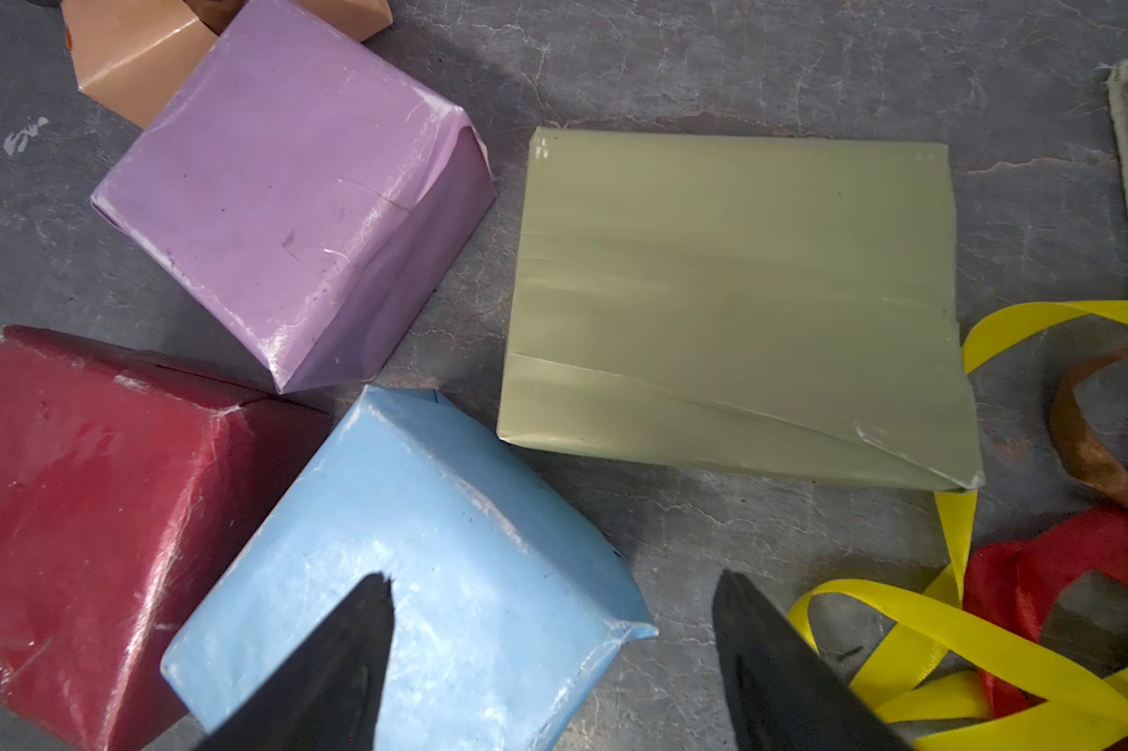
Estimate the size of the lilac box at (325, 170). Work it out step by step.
True size ≈ 12.9 cm
Endpoints: (211, 311), (404, 74)
Size in pixels = √((404 − 211)² + (311 − 74)²) = 306 px
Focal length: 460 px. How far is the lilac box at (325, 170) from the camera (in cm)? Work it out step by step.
Depth = focal length × true size ÷ size in pixels = 460 × 12.9 ÷ 306 = 19.4 cm
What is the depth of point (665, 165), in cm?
19.9
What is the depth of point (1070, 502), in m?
0.211
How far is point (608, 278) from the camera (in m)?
0.194
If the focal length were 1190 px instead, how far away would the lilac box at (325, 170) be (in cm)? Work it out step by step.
Depth = focal length × true size ÷ size in pixels = 1190 × 12.9 ÷ 306 = 50.2 cm
